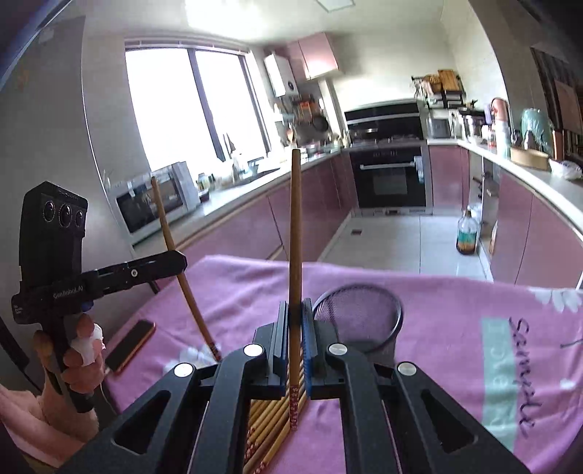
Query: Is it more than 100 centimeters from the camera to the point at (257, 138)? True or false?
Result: True
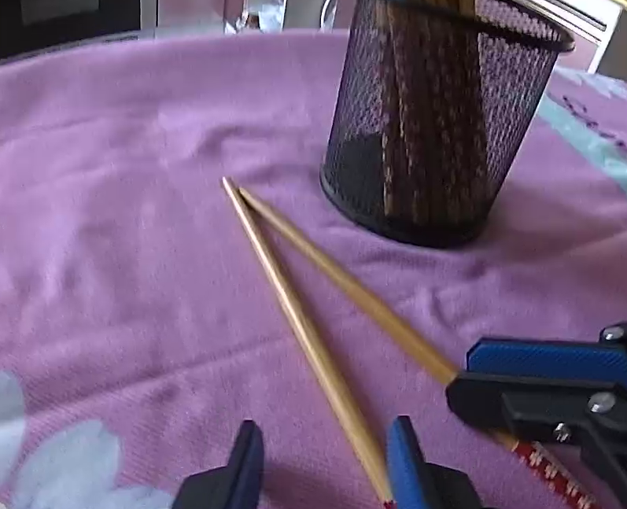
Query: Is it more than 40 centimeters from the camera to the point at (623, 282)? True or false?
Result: False
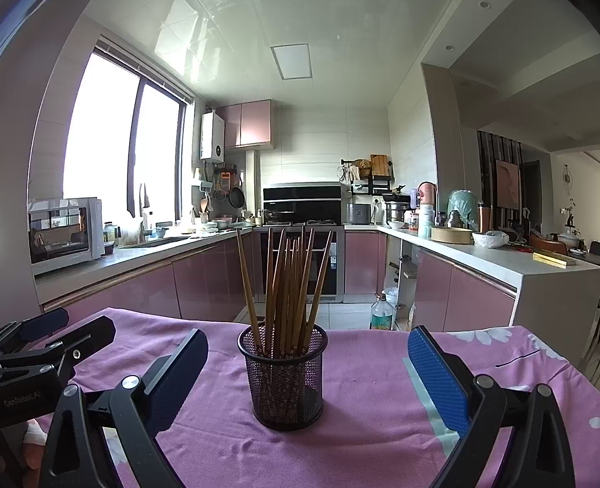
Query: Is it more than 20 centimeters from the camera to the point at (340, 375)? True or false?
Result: True
